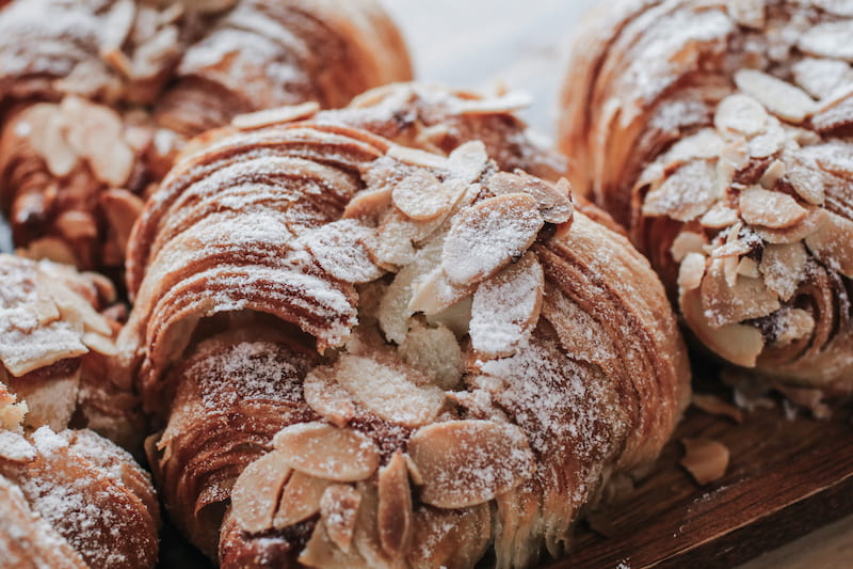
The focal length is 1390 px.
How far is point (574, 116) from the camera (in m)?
0.33
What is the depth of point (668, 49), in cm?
29.7
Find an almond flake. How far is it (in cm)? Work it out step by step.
Pixel: (469, 461)
Endpoints: (417, 465), (532, 456)
Apparent size = √((532 - 417)² + (465 - 456)²) = 115 px
Actual size ≈ 1.9 cm
Distance = focal length × actual size / apparent size = 1390 × 1.9 / 115 = 23.0 cm
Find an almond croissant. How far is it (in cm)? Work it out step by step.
Pixel: (388, 342)
Endpoints: (128, 286), (682, 406)
Apparent size = √((682 - 128)² + (406 - 286)²) = 567 px
Actual size ≈ 10.1 cm
Distance = focal length × actual size / apparent size = 1390 × 10.1 / 567 = 24.8 cm
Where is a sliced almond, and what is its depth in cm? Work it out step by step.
Pixel: (387, 391)
Endpoints: (333, 366), (437, 414)
Apparent size = √((437 - 333)² + (414 - 366)²) = 115 px
Actual size ≈ 2.0 cm
Distance = focal length × actual size / apparent size = 1390 × 2.0 / 115 = 24.2 cm
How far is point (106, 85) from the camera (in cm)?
32.2
